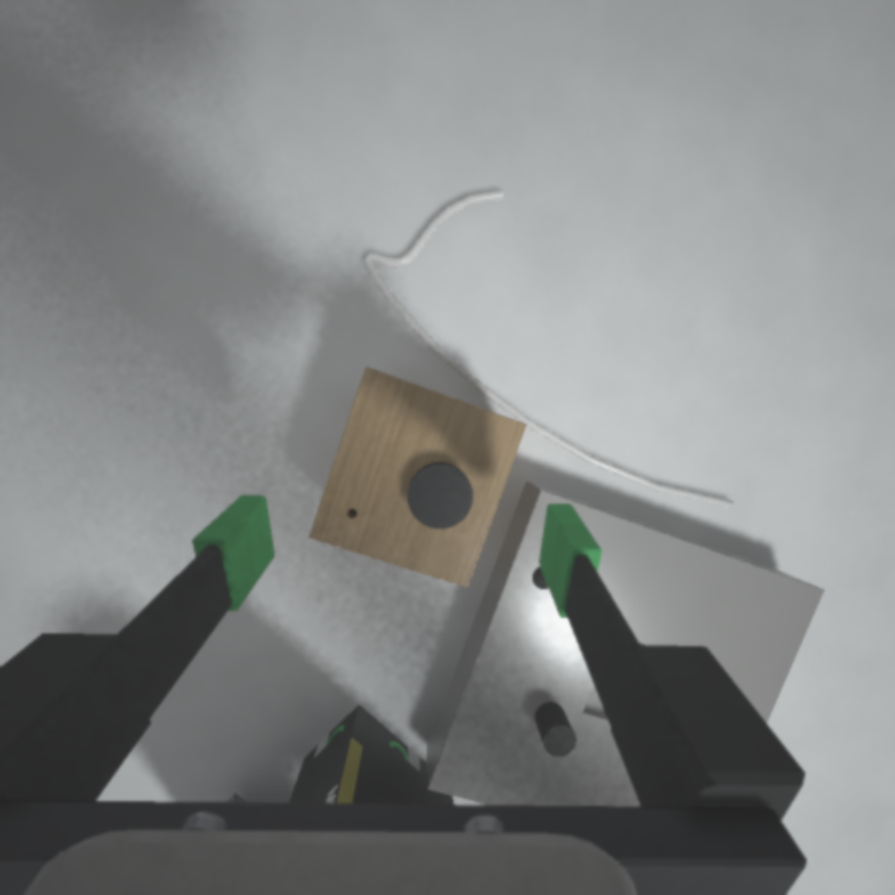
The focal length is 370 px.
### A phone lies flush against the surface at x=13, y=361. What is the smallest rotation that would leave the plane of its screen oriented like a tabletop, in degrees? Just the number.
0

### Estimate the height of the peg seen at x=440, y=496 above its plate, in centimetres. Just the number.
0.7

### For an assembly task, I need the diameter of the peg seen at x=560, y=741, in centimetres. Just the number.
1.8

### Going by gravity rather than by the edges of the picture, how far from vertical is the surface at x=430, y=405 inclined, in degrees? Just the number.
90

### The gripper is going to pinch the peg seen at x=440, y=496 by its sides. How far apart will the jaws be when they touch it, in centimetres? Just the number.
2.9

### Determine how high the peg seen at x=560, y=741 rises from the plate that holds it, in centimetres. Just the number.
1.6

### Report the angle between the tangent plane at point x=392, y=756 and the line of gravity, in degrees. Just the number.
0

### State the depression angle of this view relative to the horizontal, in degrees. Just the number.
84

